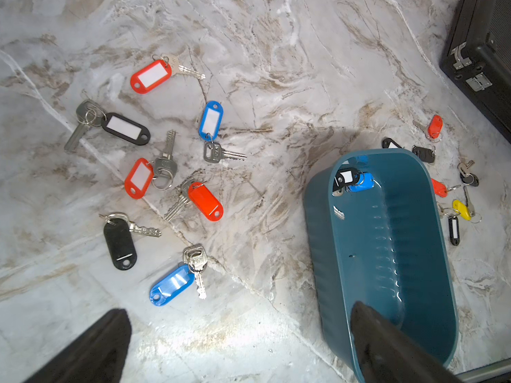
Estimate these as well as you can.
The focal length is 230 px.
Of the gripper's left or right sides in the wrist camera view, which one has the blue-tagged key at (179, 280)?
Answer: left
Which way should the camera turn, right or left, for the black-tagged key at (117, 230) to still be visible after whatever is at the centre of the current view has left the frame?
Answer: left
If objects were handed over in order from the top of the image to the bottom, which of the silver key at (215, 152) or the blue-tagged key at (179, 280) would be handed over last?
Answer: the blue-tagged key
Scanning the photo from top to bottom, do you reach the blue-tagged key at (179, 280) after the silver key at (215, 152)?
Answer: yes
If a person has spotted the black-tagged key at (117, 230), is looking rightward in the picture the right advice for finding the silver key at (215, 152)?
Answer: yes
